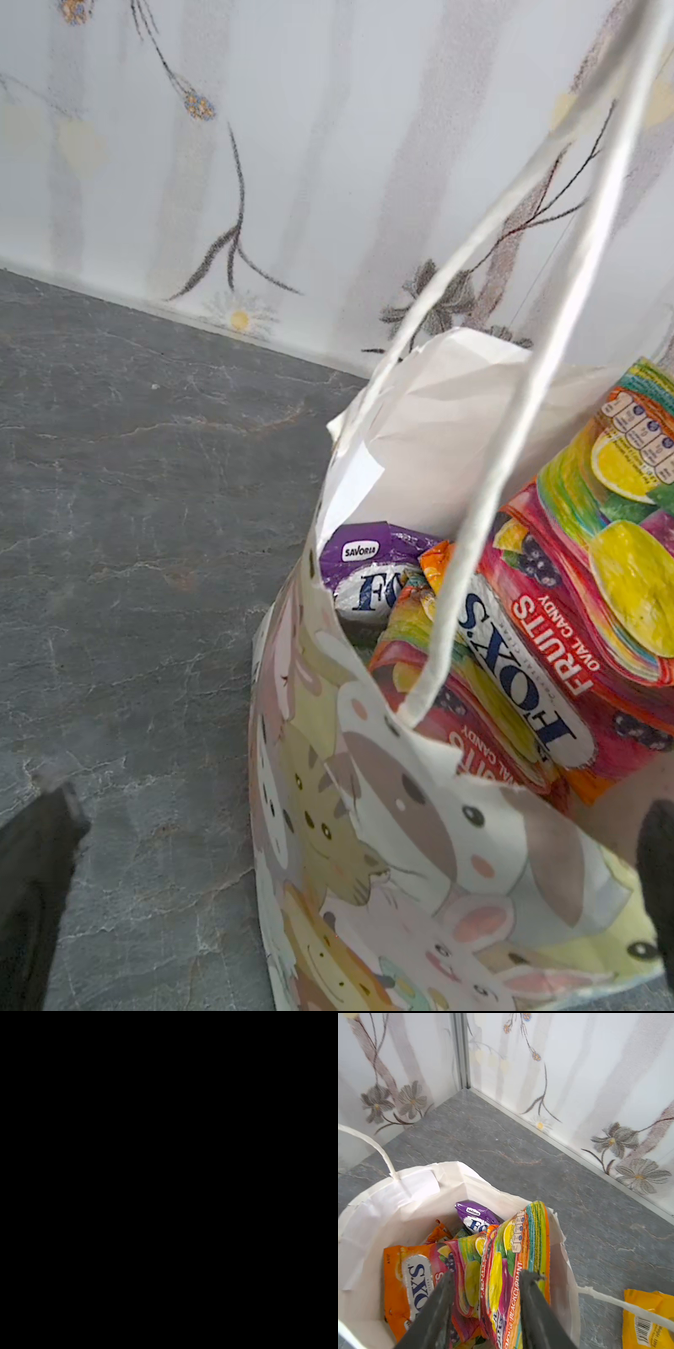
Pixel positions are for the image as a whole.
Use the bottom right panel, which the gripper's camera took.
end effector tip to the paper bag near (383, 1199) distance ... 0.164 m
